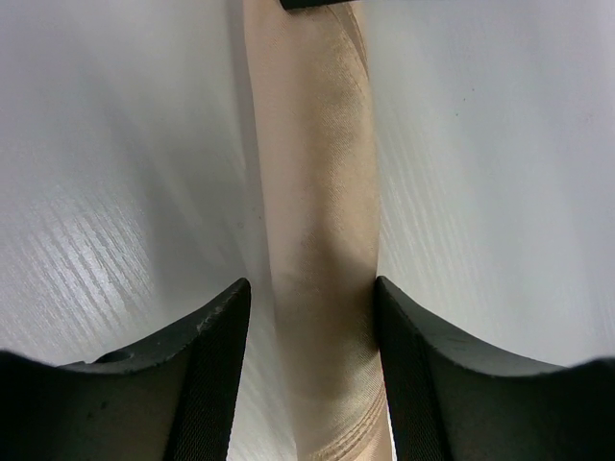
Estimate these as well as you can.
Point column 372, row 77 appears at a camera distance of 15.0 cm.
Looking through the camera, point column 314, row 321 is about 13.2 cm away.
The camera is separated from point column 401, row 392 by 10.1 cm.
The distance separating point column 372, row 77 and point column 325, row 376 is roughly 11.6 cm.
The direct distance between point column 314, row 321 and point column 401, row 392 works out to 4.1 cm.
The z-distance from the camera to point column 349, row 397 is 13.6 cm.
